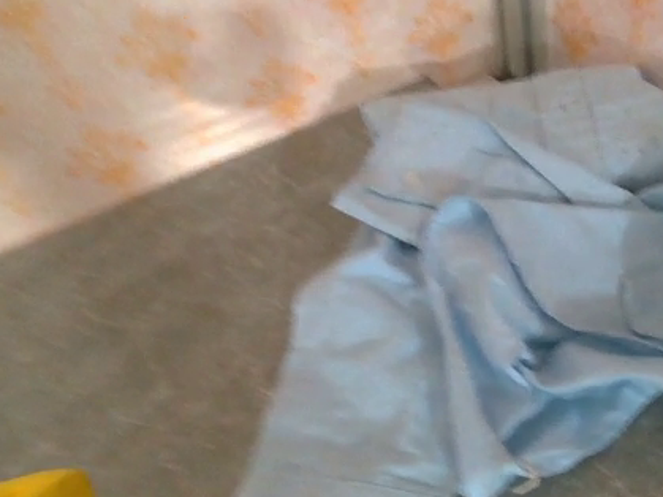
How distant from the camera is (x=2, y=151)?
1.533 ft

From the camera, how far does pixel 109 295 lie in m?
0.424

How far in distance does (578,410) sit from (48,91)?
403 mm

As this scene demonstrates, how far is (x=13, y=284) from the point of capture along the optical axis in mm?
464

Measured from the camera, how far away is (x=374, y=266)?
0.333m

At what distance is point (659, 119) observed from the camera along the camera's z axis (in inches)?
13.23

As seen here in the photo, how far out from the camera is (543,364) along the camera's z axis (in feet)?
0.884

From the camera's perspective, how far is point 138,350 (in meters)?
0.378

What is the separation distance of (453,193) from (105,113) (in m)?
0.274

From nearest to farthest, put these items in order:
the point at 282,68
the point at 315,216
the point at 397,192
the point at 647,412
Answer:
the point at 647,412 < the point at 397,192 < the point at 315,216 < the point at 282,68

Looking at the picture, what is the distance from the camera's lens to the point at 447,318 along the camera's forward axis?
0.956ft

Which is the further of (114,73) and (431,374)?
(114,73)

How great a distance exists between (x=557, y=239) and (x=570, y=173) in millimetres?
48

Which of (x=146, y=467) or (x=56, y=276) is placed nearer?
(x=146, y=467)

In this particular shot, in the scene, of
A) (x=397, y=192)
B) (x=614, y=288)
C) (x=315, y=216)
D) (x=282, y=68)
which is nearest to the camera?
(x=614, y=288)

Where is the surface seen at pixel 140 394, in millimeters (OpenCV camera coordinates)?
(-104, 81, 351)

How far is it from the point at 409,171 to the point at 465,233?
0.211 feet

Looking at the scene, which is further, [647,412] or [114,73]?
[114,73]

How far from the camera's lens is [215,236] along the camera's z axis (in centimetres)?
44.2

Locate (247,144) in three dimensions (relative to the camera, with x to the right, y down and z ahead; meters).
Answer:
(-0.067, -0.085, 0.522)

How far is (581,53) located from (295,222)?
26.6 cm

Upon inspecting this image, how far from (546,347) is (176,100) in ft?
1.110

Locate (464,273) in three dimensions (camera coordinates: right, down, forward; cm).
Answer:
(6.6, 1.2, 30.0)
